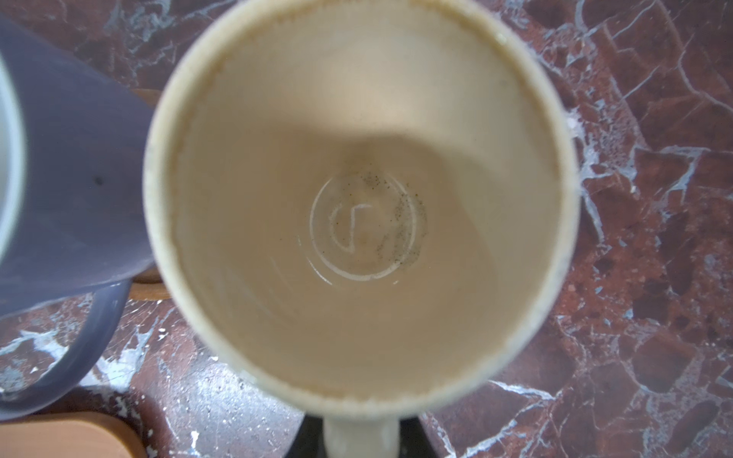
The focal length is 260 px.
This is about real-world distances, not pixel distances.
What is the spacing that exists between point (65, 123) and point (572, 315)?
23.8 cm

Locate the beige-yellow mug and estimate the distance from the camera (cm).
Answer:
(357, 198), 13.4 cm

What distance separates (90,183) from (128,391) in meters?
0.15

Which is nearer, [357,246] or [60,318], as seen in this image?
[357,246]

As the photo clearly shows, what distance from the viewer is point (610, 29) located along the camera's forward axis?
0.15m

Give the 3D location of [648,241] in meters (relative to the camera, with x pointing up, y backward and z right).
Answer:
(-0.006, -0.156, 0.176)

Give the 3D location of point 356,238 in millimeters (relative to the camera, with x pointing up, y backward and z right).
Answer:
(-4, -134, 0)

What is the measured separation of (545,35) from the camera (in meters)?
0.15

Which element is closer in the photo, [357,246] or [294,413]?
[357,246]

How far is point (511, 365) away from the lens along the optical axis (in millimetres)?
158

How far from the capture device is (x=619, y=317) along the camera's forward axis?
0.16 m

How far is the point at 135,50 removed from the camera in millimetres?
151

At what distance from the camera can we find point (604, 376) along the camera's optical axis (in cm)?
15.9

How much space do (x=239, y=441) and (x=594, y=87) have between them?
0.29 meters

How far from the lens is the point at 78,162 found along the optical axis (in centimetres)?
6.9

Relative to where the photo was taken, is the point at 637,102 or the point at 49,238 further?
the point at 637,102

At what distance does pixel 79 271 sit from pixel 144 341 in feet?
0.34

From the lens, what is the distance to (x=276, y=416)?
15.9 cm
